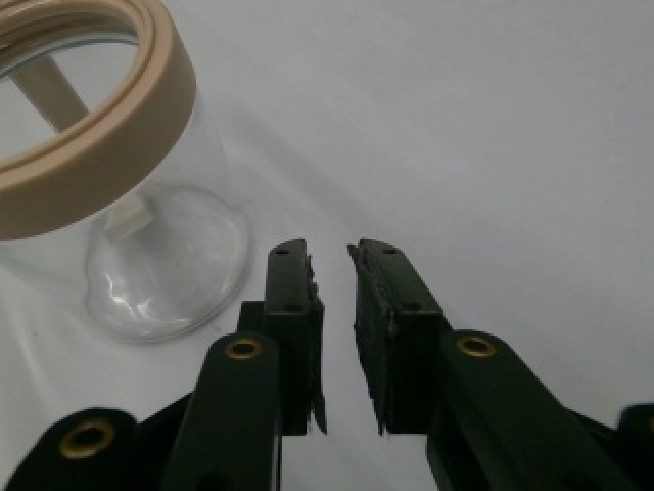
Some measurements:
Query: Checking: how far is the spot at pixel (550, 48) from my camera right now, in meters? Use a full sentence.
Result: The spot at pixel (550, 48) appears at a camera distance of 0.228 m.
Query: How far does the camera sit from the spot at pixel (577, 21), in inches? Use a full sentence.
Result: From the lens, the spot at pixel (577, 21) is about 9.3 in away.
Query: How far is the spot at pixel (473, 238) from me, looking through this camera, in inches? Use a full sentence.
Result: The distance between the lens and the spot at pixel (473, 238) is 7.0 in.
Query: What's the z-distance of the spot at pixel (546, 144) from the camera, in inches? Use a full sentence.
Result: Looking through the camera, the spot at pixel (546, 144) is about 7.8 in away.
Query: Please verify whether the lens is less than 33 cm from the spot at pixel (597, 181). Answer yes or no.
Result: yes
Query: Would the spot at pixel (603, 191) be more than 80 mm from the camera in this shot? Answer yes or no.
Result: yes
